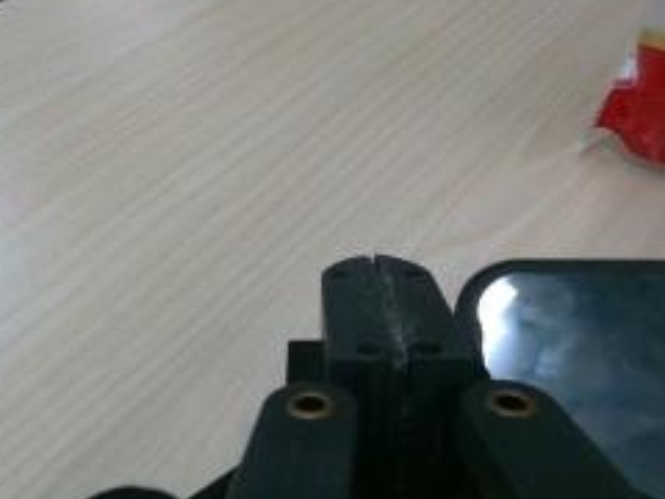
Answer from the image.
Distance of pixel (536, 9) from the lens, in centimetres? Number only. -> 36.0
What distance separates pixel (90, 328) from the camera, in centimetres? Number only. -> 23.3
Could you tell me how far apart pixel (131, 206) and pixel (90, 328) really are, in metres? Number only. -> 0.063
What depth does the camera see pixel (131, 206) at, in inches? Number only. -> 10.7
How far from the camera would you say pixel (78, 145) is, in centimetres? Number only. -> 29.6
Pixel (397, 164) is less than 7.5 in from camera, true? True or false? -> False.
